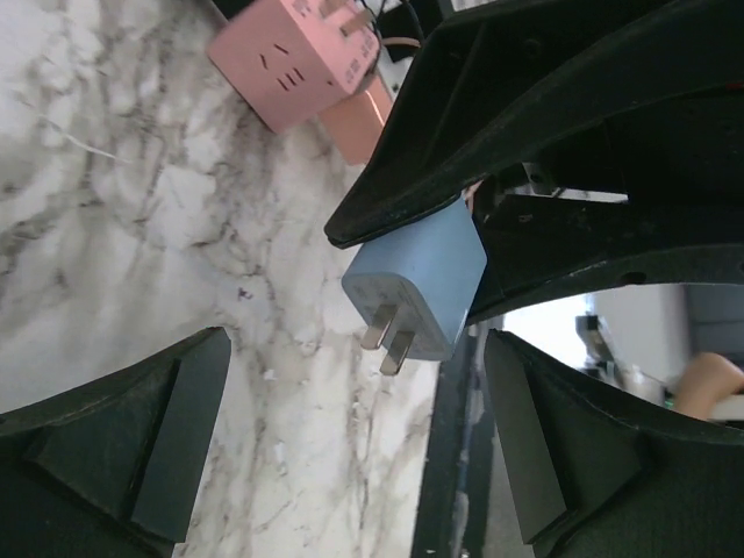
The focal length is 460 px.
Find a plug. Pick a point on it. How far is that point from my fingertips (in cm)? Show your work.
Where the fingertips would meet: pixel (355, 342), depth ~ 14.9 cm
Plug: pixel (412, 279), depth ~ 12.3 cm
Forward = object depth - fingertip depth = 12.3 - 14.9 = -2.6 cm
Right of the fingertips ~ 1.7 cm
Down from the fingertips ~ -2.0 cm
Straight-line distance = sqrt(forward**2 + right**2 + down**2) = sqrt((-2.6)**2 + 1.7**2 + (-2.0)**2) = 3.7 cm
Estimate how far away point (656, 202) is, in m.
0.15
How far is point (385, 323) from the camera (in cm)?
13.2
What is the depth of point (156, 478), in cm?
10.0
